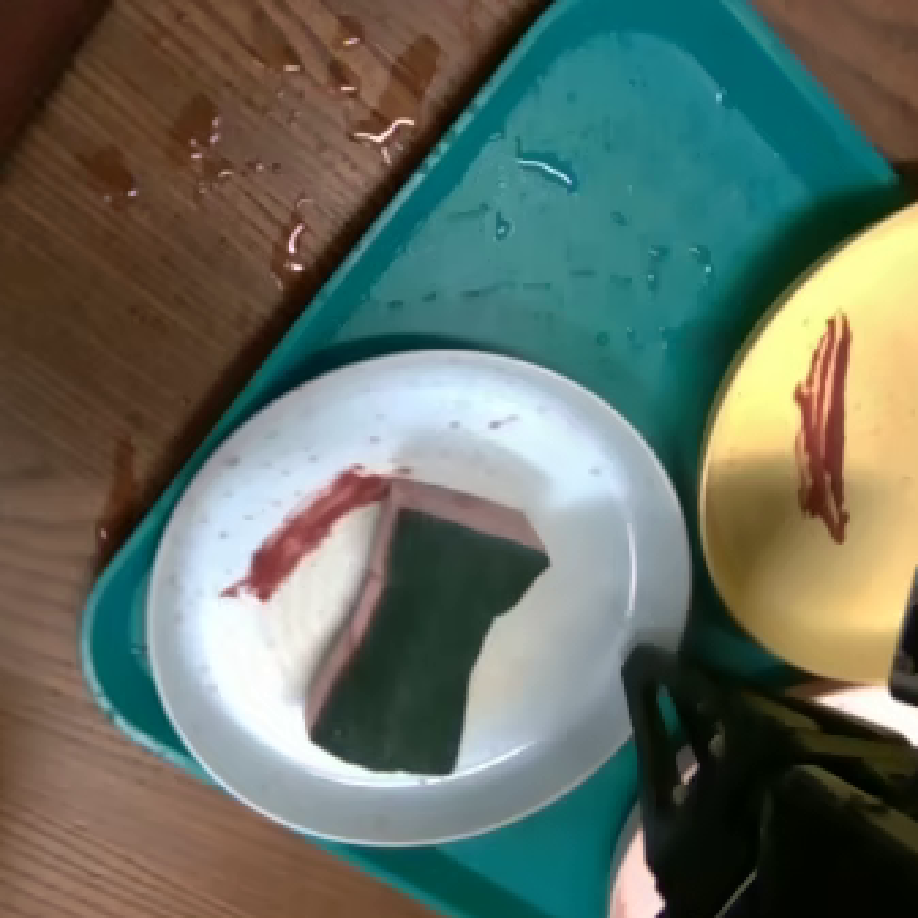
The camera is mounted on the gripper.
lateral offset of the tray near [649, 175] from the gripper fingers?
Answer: Right 9.5 cm.
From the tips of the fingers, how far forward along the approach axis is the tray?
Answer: 22.7 cm.
